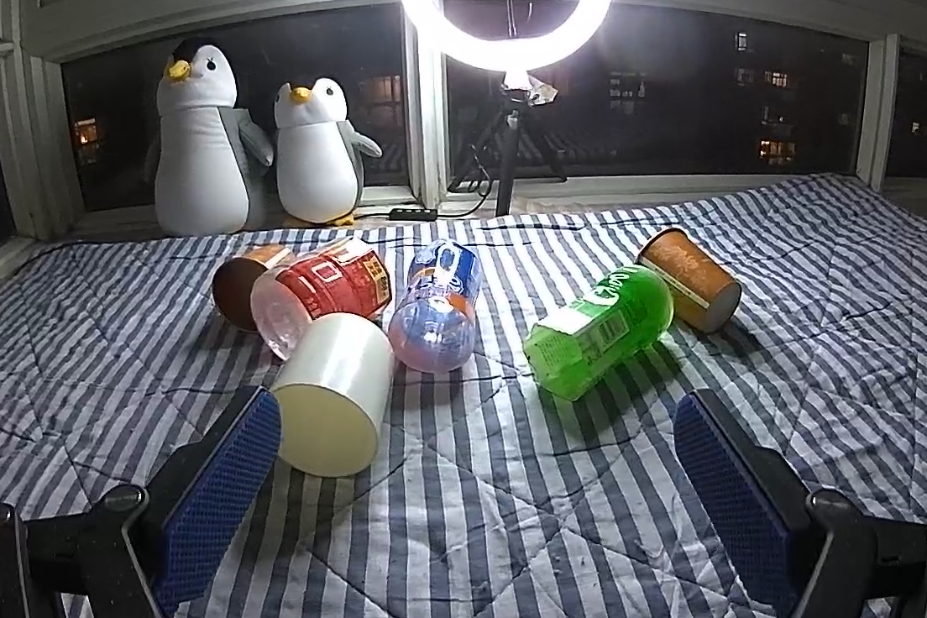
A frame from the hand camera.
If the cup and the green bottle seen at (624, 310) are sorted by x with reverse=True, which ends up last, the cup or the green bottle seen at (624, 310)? The cup.
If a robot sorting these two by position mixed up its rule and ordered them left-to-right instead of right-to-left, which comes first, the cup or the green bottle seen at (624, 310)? The cup.
